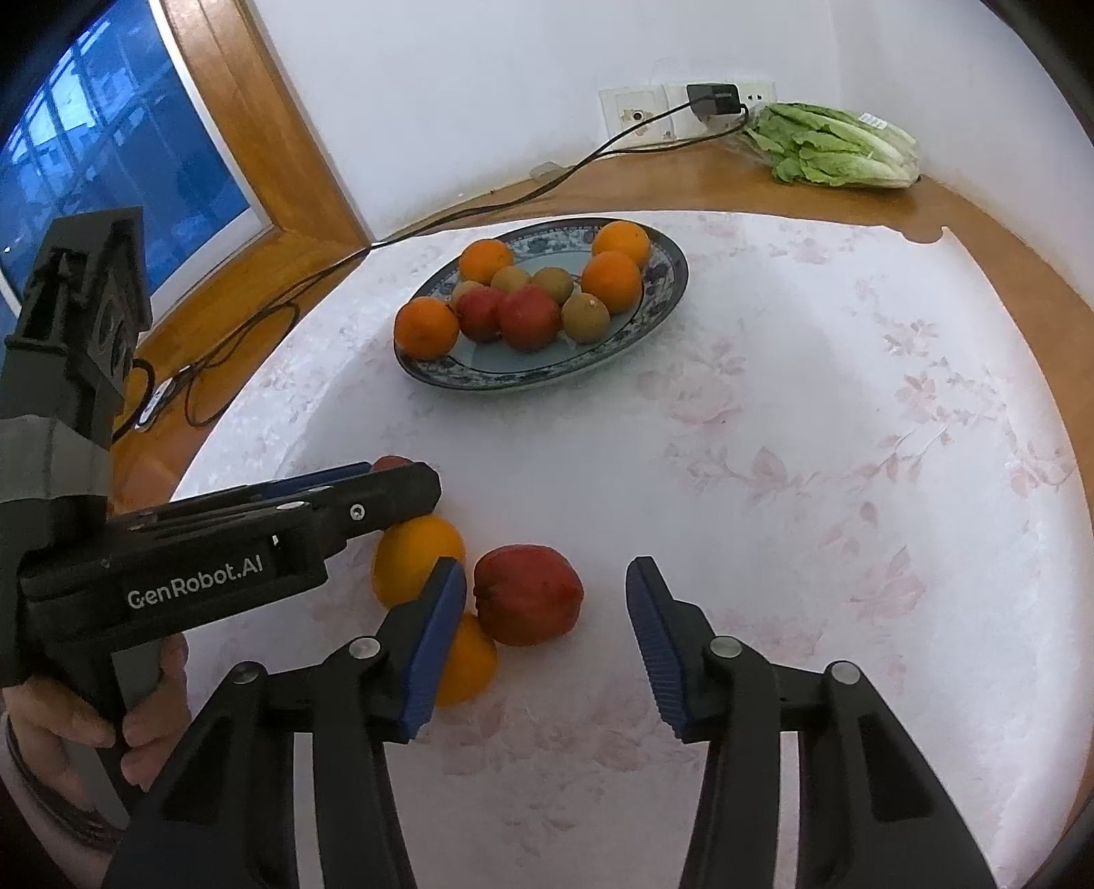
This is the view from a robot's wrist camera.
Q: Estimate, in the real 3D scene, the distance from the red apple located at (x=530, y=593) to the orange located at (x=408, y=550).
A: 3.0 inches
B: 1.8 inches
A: B
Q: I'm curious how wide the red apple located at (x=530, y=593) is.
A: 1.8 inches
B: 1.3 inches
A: B
